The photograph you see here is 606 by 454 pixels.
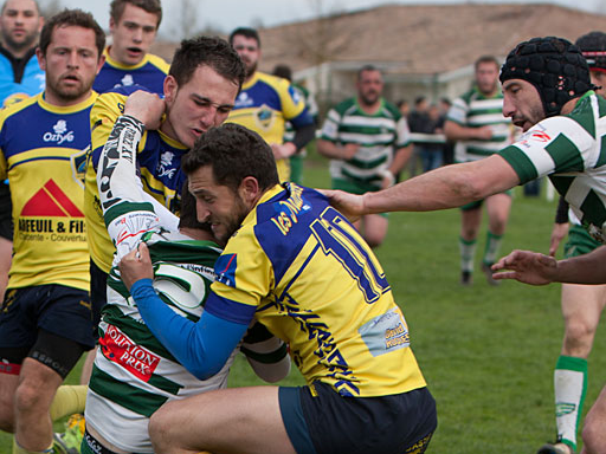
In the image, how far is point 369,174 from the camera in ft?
77.4

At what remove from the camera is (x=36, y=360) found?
9155mm

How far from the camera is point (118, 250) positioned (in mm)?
6812

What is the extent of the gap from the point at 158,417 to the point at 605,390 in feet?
6.02

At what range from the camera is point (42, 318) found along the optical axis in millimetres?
9608

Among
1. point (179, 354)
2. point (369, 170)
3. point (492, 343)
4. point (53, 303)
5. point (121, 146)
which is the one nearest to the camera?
point (179, 354)

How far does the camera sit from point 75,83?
10135 mm

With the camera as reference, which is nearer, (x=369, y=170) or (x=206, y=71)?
(x=206, y=71)

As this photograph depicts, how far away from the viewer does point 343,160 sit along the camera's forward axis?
2360cm

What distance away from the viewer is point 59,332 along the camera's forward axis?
941cm

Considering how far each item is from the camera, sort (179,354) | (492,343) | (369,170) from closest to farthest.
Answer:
(179,354) < (492,343) < (369,170)

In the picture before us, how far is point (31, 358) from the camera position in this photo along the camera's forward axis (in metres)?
9.19

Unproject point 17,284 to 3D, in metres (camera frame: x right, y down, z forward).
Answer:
(-1.51, 0.30, 9.96)

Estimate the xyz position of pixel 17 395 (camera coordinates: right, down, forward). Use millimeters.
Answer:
(-1371, 809, 9022)

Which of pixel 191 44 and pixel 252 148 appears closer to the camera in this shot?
pixel 252 148

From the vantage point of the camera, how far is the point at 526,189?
156 feet

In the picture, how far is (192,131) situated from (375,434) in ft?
6.94

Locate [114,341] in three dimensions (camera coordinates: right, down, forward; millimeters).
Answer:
(-674, 408, 6714)

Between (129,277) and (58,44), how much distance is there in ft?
12.2

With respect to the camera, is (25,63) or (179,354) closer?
(179,354)

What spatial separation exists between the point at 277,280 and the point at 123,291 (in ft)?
2.85

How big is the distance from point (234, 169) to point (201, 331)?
2.05 ft

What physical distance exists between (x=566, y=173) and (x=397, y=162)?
54.4 feet
